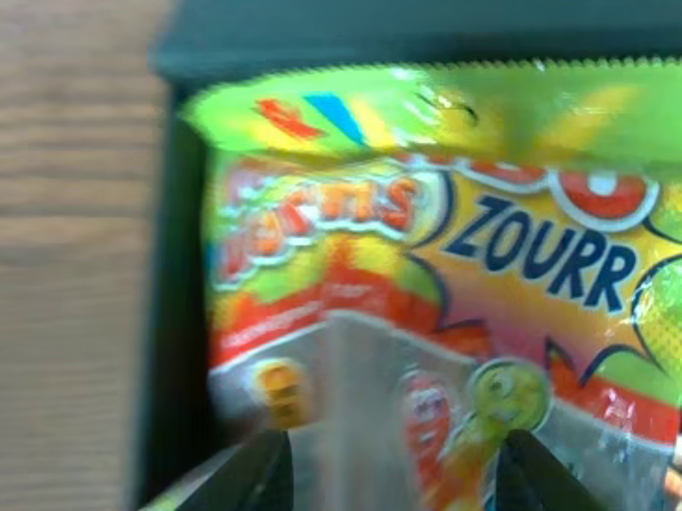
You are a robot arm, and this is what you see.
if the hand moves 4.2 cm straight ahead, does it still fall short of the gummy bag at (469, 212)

yes

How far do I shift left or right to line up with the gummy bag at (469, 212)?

right 1.9 cm

